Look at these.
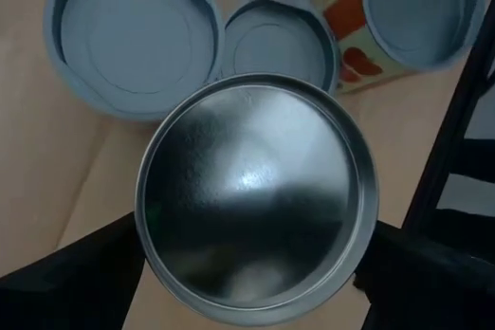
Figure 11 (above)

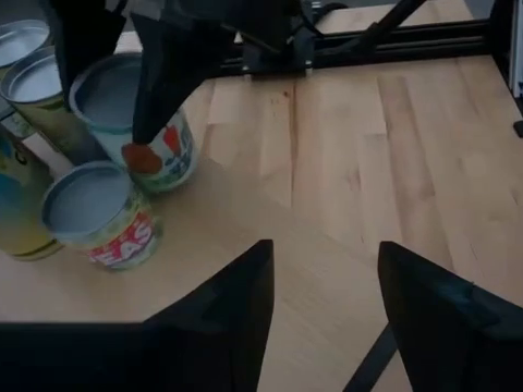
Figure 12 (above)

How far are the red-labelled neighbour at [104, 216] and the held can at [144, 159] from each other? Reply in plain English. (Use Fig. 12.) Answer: Just about 0.045 m.
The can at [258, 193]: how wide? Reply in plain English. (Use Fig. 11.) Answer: I'd say 0.066 m.
